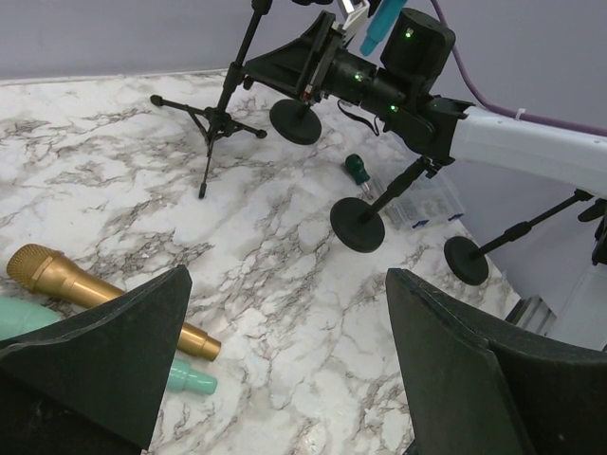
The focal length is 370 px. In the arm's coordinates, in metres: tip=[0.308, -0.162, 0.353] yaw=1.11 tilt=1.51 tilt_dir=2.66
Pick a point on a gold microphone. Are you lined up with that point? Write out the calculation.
Gold microphone: pixel (39, 267)
Going straight down, the gripper lands at: (163, 416)
Gap right in the image ≈ -0.154 m
Gap up in the image ≈ 0.114 m
Image right, in the arm's axes = (cos(yaw), sin(yaw)) = (cos(1.11), sin(1.11)) = (0.445, 0.896)
Image up, in the arm's axes = (-sin(yaw), cos(yaw)) = (-0.896, 0.445)
Move = gap right · image right + gap up · image up = -0.154 · (0.445, 0.896) + 0.114 · (-0.896, 0.445) = (-0.171, -0.087) m
Target = tip + move = (0.308, -0.162) + (-0.171, -0.087) = (0.137, -0.249) m
Distance to move = √((-0.171)² + (-0.087)²) = 0.192 m
Lined up (within 0.02 m)? 0.192 ≥ 0.02, so no
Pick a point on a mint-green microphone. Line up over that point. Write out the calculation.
Mint-green microphone: pixel (22, 317)
Going straight down, the gripper lands at: (163, 416)
Gap right in the image ≈ -0.151 m
Gap up in the image ≈ 0.066 m
Image right, in the arm's axes = (cos(yaw), sin(yaw)) = (cos(1.11), sin(1.11)) = (0.445, 0.896)
Image up, in the arm's axes = (-sin(yaw), cos(yaw)) = (-0.896, 0.445)
Move = gap right · image right + gap up · image up = -0.151 · (0.445, 0.896) + 0.066 · (-0.896, 0.445) = (-0.126, -0.106) m
Target = tip + move = (0.308, -0.162) + (-0.126, -0.106) = (0.182, -0.268) m
Distance to move = √((-0.126)² + (-0.106)²) = 0.165 m
Lined up before moving (within 0.02 m)? 0.165 ≥ 0.02, so no
